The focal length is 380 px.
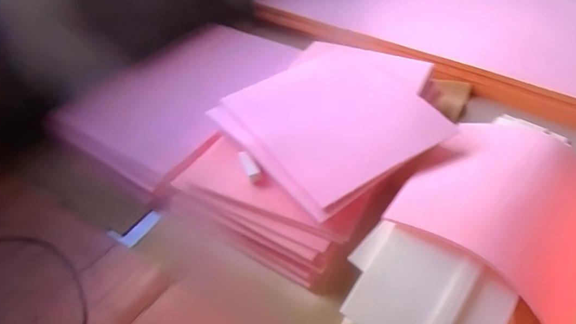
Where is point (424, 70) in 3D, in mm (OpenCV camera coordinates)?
(810, -539, 2193)

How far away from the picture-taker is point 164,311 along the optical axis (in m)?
1.586

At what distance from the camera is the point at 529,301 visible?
1.379 metres

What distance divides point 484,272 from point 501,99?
5.012ft

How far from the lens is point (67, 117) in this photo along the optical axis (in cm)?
217.8

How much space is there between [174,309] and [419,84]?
1.706 metres

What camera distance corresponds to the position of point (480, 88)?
2.341 m

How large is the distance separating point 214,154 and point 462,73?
67.45 inches

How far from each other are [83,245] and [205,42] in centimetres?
149.2

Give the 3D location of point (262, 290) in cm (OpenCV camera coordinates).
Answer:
(-9.7, 51.7, 155.1)

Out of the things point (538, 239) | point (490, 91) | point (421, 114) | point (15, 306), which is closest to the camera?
point (538, 239)

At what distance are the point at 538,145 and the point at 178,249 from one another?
5.763ft

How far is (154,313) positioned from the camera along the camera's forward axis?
1.591m

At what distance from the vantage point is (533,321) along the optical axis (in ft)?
4.453

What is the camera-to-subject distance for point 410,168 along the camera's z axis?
5.513ft

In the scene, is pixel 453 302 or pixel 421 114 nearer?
pixel 453 302

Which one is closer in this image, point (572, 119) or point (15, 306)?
point (15, 306)

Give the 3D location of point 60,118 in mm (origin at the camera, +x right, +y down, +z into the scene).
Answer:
(-1166, -225, 2144)

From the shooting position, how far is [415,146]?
6.126ft

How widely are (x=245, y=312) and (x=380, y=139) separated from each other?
1.032m

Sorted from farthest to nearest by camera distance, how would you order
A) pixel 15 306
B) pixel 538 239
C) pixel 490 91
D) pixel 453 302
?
pixel 490 91, pixel 15 306, pixel 538 239, pixel 453 302

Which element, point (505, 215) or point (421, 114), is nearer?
point (505, 215)

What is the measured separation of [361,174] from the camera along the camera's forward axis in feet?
5.995
